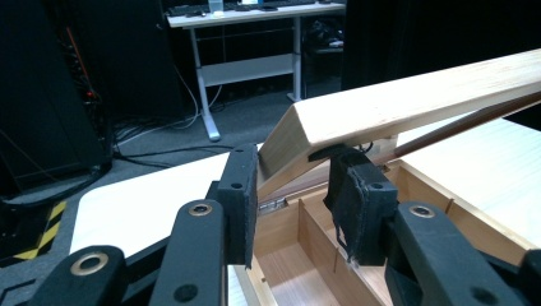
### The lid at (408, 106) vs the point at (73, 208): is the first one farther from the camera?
No

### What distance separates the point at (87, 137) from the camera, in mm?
The point at (87, 137) sits about 1452 millimetres away.

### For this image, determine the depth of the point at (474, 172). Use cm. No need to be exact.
It's about 43 centimetres away.

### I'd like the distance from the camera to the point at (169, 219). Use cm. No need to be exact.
It's about 38 centimetres away.

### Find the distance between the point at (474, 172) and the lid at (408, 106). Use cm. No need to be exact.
About 45 centimetres, straight-line.

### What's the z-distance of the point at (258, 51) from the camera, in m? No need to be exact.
Roughly 2.07 metres.

